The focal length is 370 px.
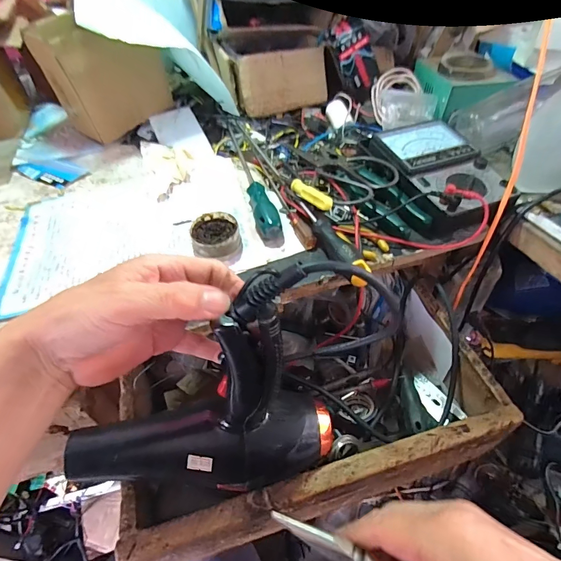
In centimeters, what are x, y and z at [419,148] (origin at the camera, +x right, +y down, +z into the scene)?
(17.8, -16.9, 47.4)

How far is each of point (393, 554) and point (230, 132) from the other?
55.9 cm

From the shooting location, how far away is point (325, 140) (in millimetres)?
558

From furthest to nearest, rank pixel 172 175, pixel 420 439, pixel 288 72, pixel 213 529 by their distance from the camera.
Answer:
pixel 288 72 > pixel 172 175 > pixel 420 439 > pixel 213 529

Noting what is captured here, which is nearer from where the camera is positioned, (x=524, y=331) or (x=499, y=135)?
(x=499, y=135)

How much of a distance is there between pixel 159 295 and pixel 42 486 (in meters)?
0.776

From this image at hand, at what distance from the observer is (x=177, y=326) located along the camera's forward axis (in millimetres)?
296

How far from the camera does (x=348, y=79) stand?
22.57 inches

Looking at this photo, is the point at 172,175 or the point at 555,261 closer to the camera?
the point at 555,261

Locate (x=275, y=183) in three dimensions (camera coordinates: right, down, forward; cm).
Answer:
(-0.7, -13.1, 50.2)

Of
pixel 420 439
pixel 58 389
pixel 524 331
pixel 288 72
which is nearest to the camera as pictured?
pixel 58 389

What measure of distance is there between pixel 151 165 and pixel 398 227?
34.6 centimetres

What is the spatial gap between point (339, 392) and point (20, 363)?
0.347 metres

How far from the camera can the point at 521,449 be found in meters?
0.580

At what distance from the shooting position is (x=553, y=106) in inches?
16.31

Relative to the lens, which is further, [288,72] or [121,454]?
[288,72]

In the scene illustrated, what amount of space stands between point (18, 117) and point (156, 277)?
568 mm

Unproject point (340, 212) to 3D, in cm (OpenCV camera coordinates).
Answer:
(7.4, -8.3, 45.6)

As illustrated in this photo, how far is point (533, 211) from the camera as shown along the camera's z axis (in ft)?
1.413

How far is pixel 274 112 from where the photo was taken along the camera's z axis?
0.593m

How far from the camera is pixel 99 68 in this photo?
0.507 metres

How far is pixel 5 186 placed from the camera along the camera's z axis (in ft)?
1.735

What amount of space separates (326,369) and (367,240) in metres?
0.200
